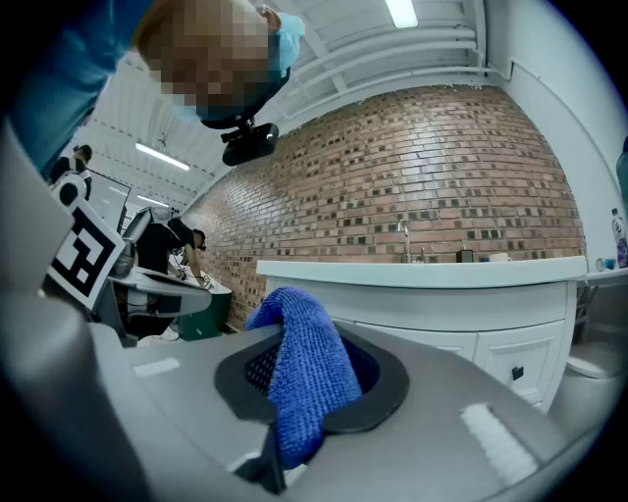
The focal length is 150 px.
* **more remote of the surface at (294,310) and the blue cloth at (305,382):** the surface at (294,310)
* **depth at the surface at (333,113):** 1.254 m
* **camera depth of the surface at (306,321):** 0.068 m
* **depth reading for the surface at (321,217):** 1.054 m
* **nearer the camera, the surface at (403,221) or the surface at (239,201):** the surface at (403,221)
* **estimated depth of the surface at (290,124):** 1.622 m
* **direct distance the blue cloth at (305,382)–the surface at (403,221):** 0.890 m
